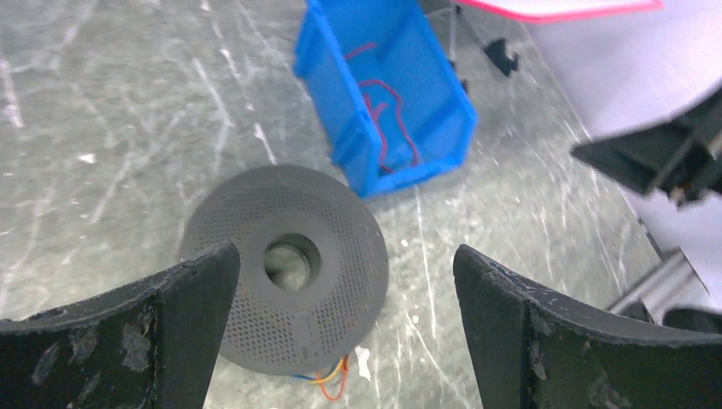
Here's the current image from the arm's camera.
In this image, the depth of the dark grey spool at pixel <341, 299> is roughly 35.2 cm.
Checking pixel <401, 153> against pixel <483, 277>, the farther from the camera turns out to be pixel <401, 153>.
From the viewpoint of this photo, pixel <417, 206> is 50.1 cm away.
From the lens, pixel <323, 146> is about 47.7 cm away.
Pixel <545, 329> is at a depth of 7.6 cm.
